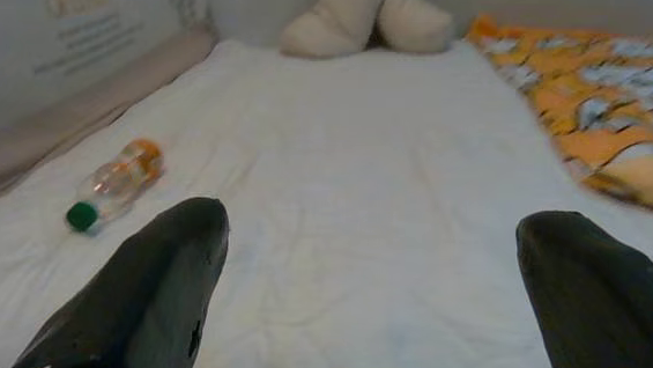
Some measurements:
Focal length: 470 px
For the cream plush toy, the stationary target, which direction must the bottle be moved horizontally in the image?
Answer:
right
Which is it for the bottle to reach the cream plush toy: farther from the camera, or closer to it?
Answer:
farther
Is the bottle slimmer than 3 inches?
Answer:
yes
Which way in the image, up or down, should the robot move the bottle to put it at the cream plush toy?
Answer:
up
